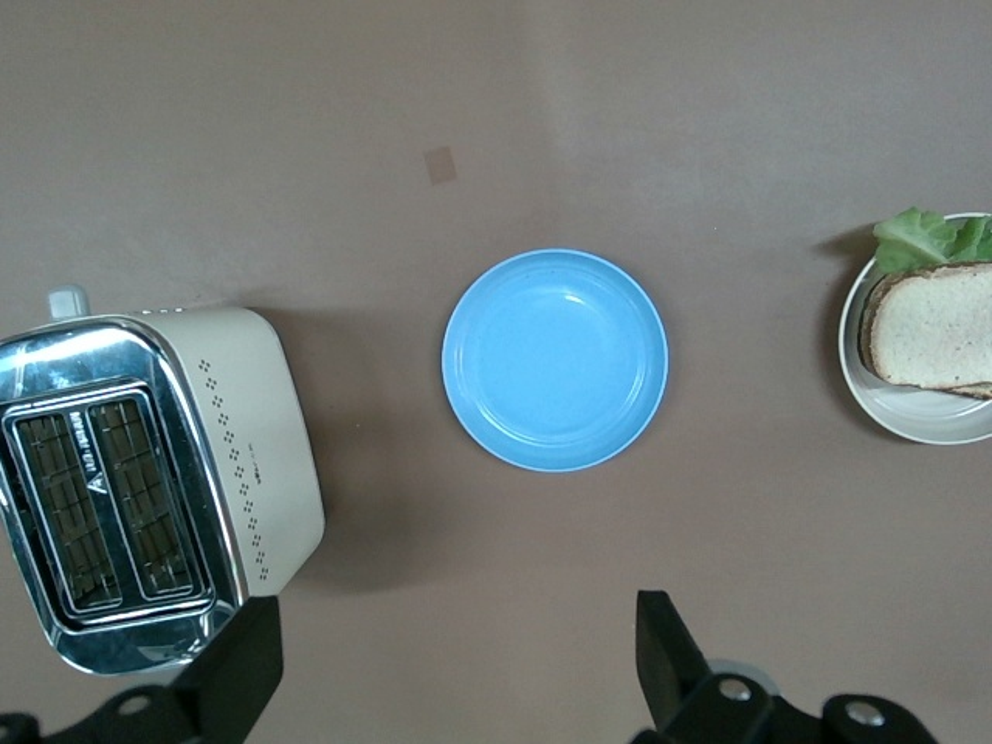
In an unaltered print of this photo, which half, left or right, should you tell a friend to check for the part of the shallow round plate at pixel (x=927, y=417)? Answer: right
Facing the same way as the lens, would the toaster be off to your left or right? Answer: left
